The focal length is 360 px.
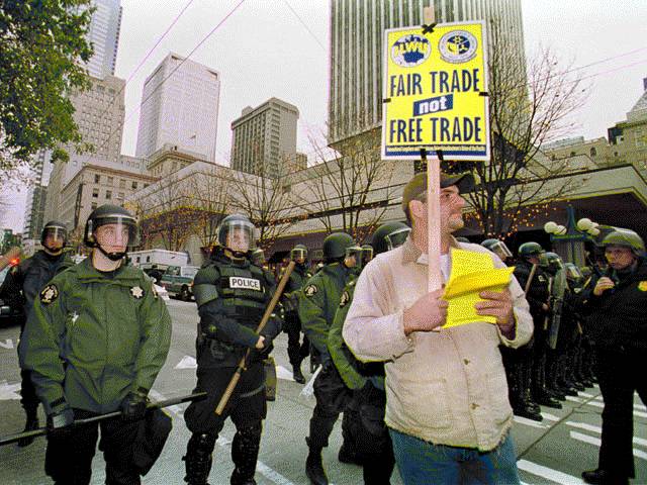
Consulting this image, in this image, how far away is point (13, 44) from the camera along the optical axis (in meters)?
8.31

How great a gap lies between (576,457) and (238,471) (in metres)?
3.45

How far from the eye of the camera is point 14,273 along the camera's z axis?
447 cm

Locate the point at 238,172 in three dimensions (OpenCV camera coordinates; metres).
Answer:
(-6.80, -5.59, 28.77)

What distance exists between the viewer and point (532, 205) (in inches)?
608

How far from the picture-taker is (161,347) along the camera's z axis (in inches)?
99.6

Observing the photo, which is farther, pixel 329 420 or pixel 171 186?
pixel 171 186

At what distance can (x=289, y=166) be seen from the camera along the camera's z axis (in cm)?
2172

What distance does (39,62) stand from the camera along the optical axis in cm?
825

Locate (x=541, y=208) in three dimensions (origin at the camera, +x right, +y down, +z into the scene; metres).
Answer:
(9.86, -1.53, 16.36)

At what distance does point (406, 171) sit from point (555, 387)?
19.9 meters

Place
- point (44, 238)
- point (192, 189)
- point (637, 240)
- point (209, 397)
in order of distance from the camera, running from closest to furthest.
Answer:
point (209, 397)
point (637, 240)
point (44, 238)
point (192, 189)

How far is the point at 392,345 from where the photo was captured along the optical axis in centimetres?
140

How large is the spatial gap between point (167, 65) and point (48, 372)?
66831 mm

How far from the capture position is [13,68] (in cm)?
812

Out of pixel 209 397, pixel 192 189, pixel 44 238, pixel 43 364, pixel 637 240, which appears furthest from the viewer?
pixel 192 189

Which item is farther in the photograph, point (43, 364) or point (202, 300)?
point (202, 300)

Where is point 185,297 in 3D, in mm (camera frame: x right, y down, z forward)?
(-7966, 3181, 20875)

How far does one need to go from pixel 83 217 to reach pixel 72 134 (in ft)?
260

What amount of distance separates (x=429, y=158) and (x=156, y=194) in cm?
4193

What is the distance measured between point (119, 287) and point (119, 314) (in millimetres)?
205

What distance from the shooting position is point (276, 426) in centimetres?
438

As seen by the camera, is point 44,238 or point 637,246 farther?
point 44,238
